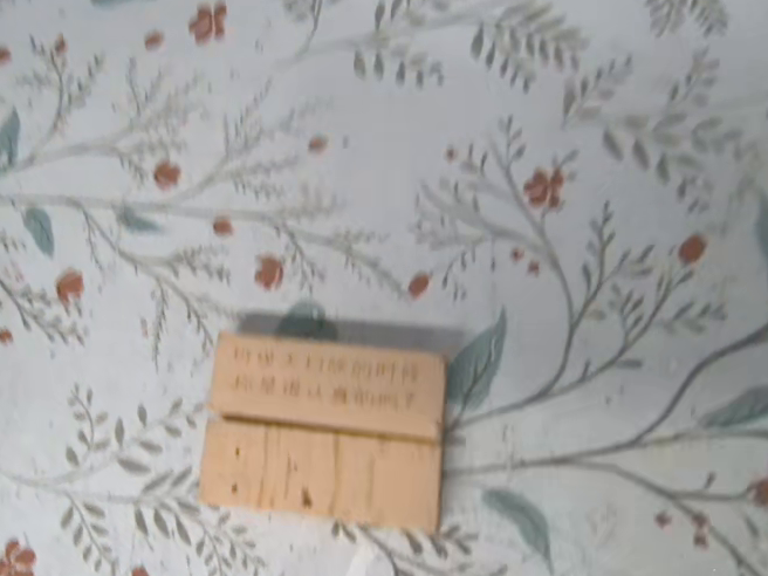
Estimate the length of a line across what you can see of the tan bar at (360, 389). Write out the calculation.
Actual size ≈ 7.4 cm
Endpoints: (213, 372), (442, 399)
Size in the image = √((442 − 213)² + (399 − 372)²) = 231 px
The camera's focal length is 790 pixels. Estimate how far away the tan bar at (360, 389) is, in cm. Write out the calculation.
Distance = focal length × actual size / size in the image = 790 × 7.4 / 231 = 25.3 cm
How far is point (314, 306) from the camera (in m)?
0.270
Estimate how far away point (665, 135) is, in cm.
25.5
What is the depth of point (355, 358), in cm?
24.7
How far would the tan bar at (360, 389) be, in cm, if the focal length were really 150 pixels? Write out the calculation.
Distance = focal length × actual size / size in the image = 150 × 7.4 / 231 = 4.8 cm
